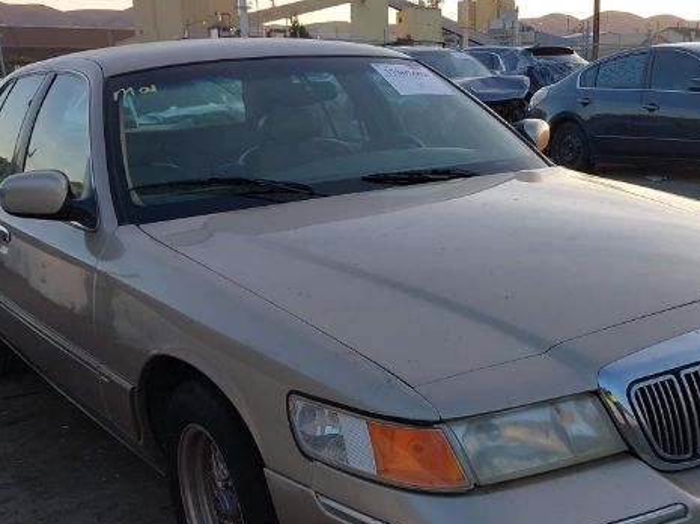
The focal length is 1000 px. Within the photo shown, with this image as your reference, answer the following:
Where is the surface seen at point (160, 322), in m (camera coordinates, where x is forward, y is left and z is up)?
(2.86, 0.53, -0.17)

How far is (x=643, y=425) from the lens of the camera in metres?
2.14

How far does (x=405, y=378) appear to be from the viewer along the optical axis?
6.99 feet

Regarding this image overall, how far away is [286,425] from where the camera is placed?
233 cm

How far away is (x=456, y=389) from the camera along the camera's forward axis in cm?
210

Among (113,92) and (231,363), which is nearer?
(231,363)

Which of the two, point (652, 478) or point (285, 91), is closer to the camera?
point (652, 478)

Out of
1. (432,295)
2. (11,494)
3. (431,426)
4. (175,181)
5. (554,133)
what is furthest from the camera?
(554,133)

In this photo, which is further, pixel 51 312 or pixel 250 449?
pixel 51 312

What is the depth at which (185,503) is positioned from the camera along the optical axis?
3014mm

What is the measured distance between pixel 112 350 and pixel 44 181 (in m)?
0.59

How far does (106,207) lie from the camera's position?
10.9 feet

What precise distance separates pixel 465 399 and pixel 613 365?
35 centimetres

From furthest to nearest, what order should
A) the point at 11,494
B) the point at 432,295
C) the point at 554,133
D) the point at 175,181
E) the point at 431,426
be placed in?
1. the point at 554,133
2. the point at 11,494
3. the point at 175,181
4. the point at 432,295
5. the point at 431,426

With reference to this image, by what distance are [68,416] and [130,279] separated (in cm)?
201

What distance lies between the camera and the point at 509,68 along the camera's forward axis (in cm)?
2075

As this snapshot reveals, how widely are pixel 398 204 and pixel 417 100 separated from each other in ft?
2.88

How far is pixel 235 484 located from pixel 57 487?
5.65 feet

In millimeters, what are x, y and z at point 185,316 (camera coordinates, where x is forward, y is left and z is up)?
(2739, 439, -149)

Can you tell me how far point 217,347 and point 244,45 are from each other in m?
1.76

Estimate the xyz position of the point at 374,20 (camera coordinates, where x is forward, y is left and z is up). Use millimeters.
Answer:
(47237, -1167, 11201)

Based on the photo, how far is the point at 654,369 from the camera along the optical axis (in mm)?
2171

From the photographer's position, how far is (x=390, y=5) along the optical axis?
48.5 metres
